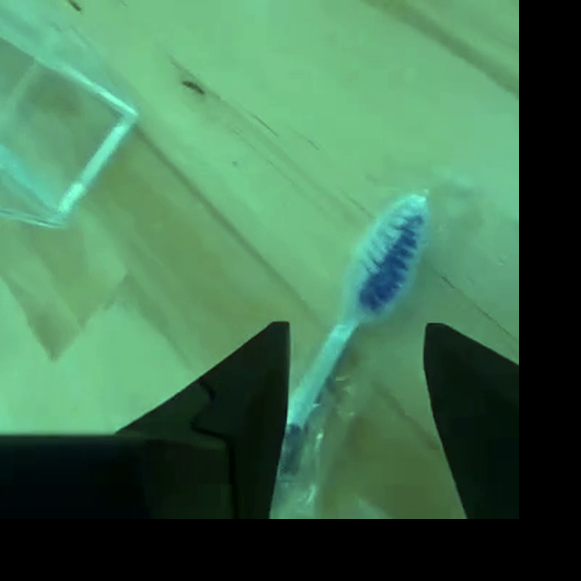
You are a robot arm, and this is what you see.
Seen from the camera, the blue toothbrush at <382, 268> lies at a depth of 119 millimeters.
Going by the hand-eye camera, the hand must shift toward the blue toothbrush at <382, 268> up.
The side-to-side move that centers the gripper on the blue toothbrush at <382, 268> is 7 millimeters right.
